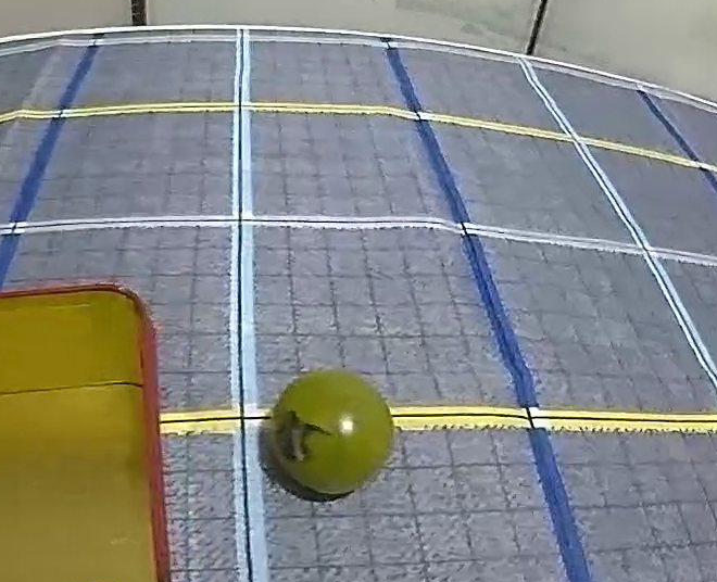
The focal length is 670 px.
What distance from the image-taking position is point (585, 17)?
78.6 centimetres

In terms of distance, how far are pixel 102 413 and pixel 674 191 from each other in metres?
0.351

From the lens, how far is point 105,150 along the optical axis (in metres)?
0.324

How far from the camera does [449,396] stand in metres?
0.235

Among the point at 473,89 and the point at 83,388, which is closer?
the point at 83,388

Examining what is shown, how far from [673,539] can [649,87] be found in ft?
1.404

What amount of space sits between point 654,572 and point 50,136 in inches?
13.76

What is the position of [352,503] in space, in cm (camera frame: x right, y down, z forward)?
(-0.1, 6.6, 19.9)

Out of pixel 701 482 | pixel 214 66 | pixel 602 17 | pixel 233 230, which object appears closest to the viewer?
pixel 701 482

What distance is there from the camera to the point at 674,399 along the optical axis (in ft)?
0.836

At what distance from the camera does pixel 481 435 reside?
8.86 inches

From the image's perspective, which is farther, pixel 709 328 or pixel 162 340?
pixel 709 328

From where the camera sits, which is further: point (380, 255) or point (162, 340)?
point (380, 255)

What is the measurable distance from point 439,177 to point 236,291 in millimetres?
135

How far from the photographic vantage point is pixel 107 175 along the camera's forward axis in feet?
1.013

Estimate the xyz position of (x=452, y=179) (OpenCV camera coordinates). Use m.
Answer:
(0.049, -0.058, 0.342)

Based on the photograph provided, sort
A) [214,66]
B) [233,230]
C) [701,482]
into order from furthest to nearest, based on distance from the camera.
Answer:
[214,66] > [233,230] > [701,482]

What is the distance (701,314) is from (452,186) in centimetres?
14.0

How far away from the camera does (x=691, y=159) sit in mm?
429

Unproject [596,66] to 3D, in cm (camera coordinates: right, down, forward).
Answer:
(32.0, -31.1, 82.5)

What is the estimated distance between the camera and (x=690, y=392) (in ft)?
0.852

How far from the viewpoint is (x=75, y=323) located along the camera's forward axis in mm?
190

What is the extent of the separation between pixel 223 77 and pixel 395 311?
0.714 ft
